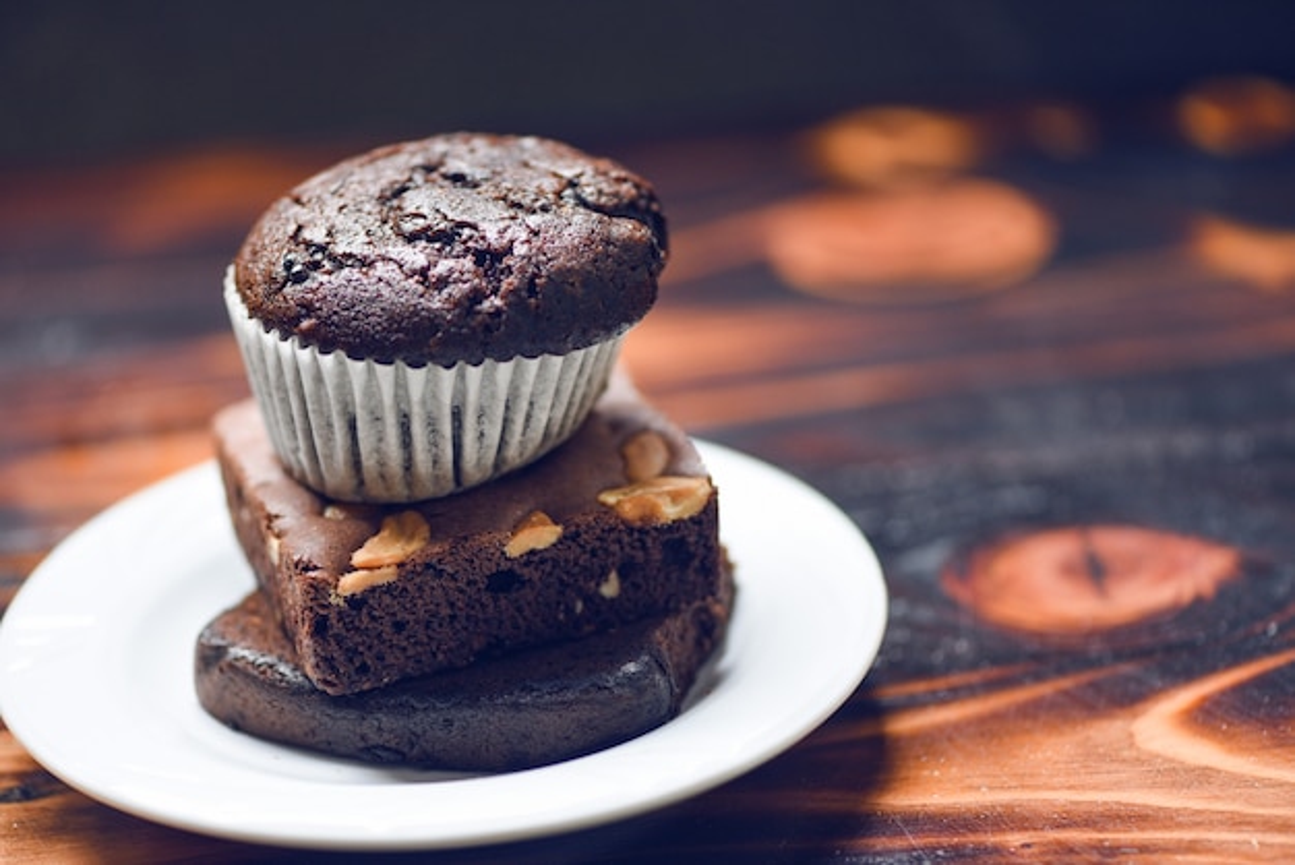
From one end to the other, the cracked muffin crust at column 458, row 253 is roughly 68 millimeters.
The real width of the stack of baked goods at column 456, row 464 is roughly 76 millimeters.
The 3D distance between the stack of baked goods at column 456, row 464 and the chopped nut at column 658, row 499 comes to 33 millimeters.
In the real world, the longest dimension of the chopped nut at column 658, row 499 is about 17 millimeters.
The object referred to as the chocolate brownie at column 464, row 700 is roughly 77 millimeters long.
